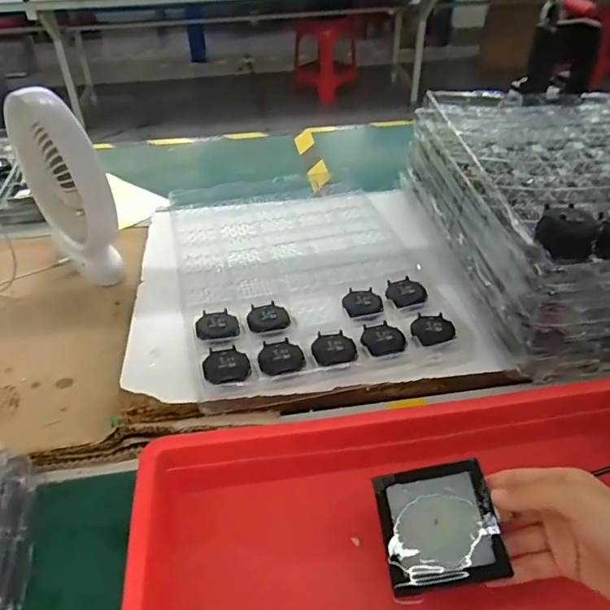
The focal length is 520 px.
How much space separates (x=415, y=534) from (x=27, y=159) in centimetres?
61.6

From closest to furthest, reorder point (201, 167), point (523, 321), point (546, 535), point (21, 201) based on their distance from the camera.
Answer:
point (546, 535)
point (523, 321)
point (21, 201)
point (201, 167)

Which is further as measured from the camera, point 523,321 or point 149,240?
point 149,240

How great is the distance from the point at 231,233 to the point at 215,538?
17.67 inches

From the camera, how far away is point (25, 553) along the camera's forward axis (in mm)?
417

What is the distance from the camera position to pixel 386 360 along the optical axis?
545 mm

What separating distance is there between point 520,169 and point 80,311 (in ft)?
1.91

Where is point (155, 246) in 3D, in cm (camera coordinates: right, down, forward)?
(-21.1, -8.2, 73.3)

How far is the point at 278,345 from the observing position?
56.9 centimetres

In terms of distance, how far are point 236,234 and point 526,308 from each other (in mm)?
420

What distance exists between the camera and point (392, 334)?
1.895ft

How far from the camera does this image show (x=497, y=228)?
555 millimetres

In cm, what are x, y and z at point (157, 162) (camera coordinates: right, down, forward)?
(-31.1, -30.0, 109.3)

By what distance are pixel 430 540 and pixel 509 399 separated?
15.8cm

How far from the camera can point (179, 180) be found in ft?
3.59

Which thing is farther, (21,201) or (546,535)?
(21,201)

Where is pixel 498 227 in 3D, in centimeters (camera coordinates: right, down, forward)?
(20.6, -8.3, 55.2)

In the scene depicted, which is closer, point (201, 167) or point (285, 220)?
point (285, 220)

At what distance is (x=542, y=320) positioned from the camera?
0.49 meters

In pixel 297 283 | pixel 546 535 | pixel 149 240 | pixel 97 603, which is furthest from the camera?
pixel 149 240

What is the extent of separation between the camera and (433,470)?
0.39 meters

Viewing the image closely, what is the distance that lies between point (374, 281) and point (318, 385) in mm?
188

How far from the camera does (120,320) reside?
65.1 centimetres
